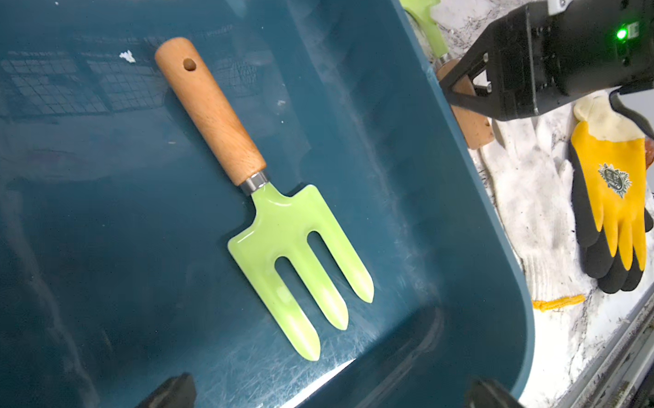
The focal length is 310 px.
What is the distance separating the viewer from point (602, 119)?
398mm

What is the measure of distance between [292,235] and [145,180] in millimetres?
91

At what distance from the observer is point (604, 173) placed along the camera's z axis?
37.3 cm

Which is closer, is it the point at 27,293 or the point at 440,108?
the point at 27,293

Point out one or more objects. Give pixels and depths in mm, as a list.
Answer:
- green hand rake [264, 201]: 198 mm

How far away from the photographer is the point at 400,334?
224 mm

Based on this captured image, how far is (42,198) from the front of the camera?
157mm

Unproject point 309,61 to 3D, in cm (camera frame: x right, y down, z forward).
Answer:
(-1.4, -10.4, 24.5)

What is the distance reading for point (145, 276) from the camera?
6.59 inches

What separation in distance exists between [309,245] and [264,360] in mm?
72

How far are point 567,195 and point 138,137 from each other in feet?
1.41

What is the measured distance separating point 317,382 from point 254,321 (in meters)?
0.06

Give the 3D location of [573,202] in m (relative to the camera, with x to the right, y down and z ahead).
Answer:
(0.286, -0.001, 0.358)

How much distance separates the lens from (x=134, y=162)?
17.9cm

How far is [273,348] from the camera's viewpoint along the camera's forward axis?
0.611 ft

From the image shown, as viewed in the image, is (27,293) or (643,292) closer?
(27,293)

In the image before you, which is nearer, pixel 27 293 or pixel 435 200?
pixel 27 293

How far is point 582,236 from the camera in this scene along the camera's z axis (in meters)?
0.34
